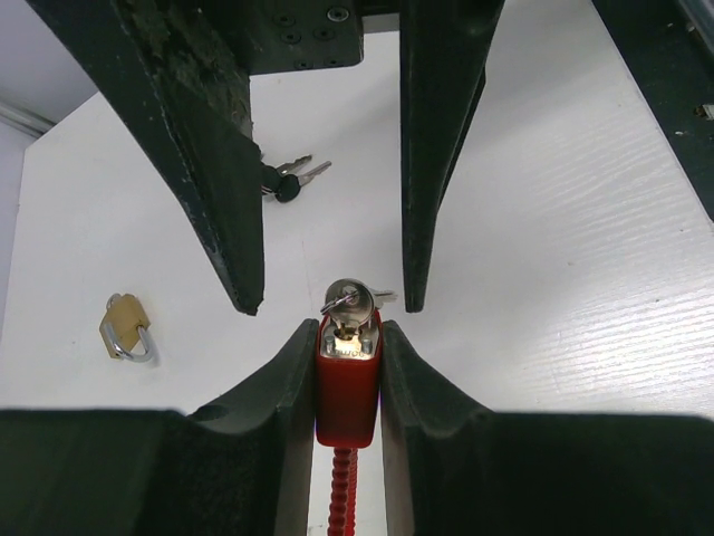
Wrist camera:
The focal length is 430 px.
Now find how far the surface at (x=40, y=171) is from the surface at (x=380, y=219). Round it.

about 55 cm

Does the surface at (x=212, y=18) appear deeper in the image than the surface at (x=380, y=219)? Answer yes or no.

no

Quick one: depth of the surface at (x=635, y=55)? Round it.

about 27 cm

